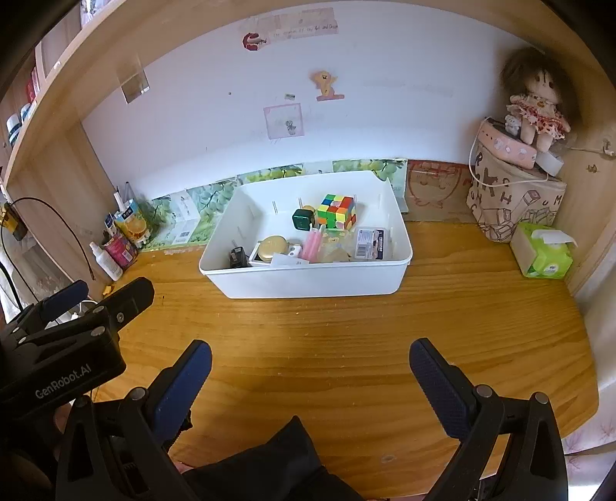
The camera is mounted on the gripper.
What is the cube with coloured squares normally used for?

Solving as a puzzle

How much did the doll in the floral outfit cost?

I can't tell the doll's price from the photo.

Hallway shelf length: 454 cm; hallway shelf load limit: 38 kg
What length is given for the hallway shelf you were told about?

454 cm

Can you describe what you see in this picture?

A white bin holding a puzzle cube and other small items sits on a wooden desk, with a doll on top of a patterned container to the right and black gripper parts in the foreground.

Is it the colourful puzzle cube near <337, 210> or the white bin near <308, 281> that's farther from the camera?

the colourful puzzle cube

